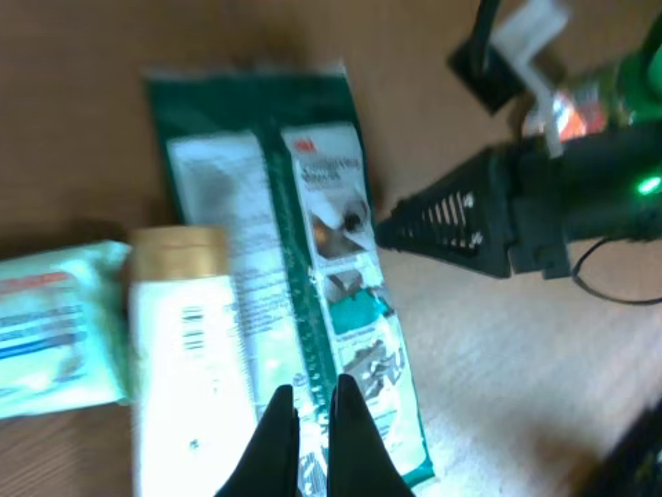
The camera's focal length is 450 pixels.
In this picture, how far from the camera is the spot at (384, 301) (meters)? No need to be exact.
0.31
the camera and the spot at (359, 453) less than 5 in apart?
yes
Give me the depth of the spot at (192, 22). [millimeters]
269
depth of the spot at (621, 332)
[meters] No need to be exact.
0.50
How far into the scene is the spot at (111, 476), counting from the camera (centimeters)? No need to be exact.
23
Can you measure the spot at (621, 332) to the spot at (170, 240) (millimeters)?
494
